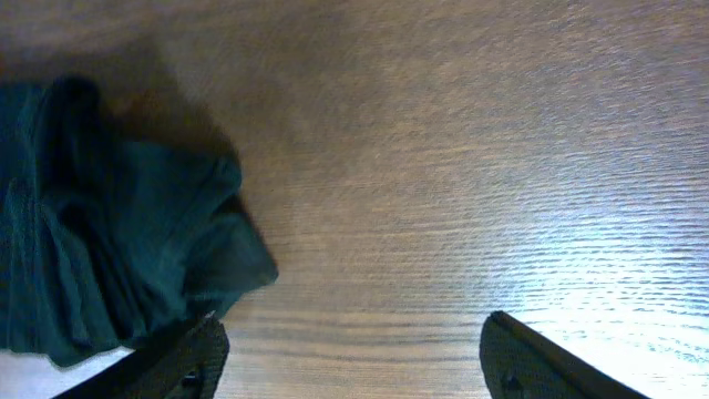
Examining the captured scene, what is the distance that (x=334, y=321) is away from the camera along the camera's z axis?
182 millimetres

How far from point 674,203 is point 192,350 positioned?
17.7 centimetres

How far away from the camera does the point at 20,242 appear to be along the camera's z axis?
6.73 inches

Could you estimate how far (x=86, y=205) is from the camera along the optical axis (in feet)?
0.519

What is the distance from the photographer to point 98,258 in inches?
6.36

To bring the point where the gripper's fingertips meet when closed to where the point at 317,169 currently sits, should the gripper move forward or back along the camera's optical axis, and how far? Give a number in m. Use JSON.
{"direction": "forward", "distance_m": 0.070}

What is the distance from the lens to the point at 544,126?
14.3 centimetres

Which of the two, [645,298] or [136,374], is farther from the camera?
[645,298]

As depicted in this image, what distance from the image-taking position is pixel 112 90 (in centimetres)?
17.4

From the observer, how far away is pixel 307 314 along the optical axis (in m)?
0.184

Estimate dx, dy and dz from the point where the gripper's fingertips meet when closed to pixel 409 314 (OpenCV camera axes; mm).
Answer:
(28, 21, 79)

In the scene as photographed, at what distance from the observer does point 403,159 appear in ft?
0.513

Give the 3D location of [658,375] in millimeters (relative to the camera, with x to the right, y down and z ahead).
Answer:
(137, 79, 158)

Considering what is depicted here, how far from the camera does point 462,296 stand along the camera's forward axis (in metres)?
0.167

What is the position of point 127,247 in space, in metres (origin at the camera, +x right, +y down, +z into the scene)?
(-0.102, 0.023, 0.163)

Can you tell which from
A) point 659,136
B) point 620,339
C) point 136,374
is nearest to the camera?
point 136,374

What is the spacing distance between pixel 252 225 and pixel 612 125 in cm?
16.1

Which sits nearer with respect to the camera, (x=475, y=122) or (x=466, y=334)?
(x=475, y=122)

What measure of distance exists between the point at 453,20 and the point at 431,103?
3.2 cm

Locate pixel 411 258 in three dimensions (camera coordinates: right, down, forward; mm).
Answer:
(28, 28, 167)

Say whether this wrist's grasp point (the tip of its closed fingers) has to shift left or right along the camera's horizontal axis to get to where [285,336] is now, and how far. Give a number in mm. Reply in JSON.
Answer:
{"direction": "left", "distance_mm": 35}

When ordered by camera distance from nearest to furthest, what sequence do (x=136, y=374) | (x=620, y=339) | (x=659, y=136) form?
(x=136, y=374), (x=659, y=136), (x=620, y=339)

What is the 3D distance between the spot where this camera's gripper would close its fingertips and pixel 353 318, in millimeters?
89

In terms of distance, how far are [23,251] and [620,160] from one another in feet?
0.881

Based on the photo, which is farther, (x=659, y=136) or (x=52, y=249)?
(x=52, y=249)

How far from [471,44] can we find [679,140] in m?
0.087

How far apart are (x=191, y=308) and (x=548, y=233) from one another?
169mm
